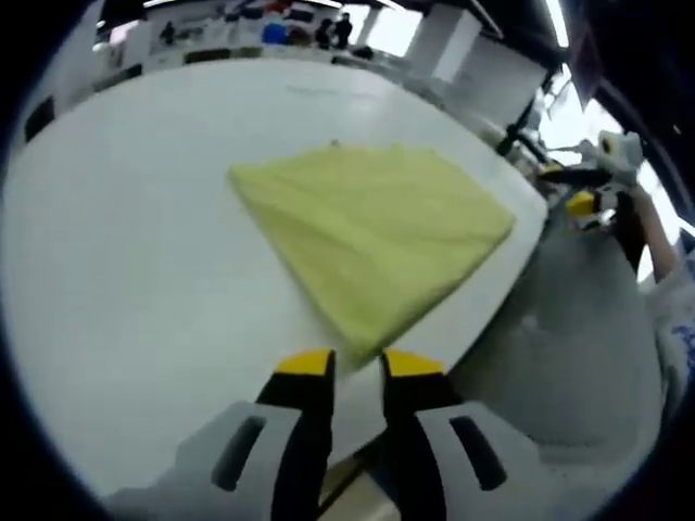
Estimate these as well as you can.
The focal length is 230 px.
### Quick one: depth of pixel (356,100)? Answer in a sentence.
Pixel (356,100) lies at roughly 48.5 cm from the camera.

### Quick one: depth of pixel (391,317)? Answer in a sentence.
Pixel (391,317) lies at roughly 15.1 cm from the camera.

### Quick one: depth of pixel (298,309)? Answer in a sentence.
Pixel (298,309) lies at roughly 14.2 cm from the camera.

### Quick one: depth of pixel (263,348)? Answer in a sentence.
Pixel (263,348) lies at roughly 12.0 cm from the camera.

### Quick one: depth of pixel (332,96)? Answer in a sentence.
Pixel (332,96) lies at roughly 46.0 cm from the camera.

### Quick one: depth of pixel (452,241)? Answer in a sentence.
Pixel (452,241) lies at roughly 22.8 cm from the camera.

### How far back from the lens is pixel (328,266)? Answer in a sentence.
Looking through the camera, pixel (328,266) is about 16.1 cm away.

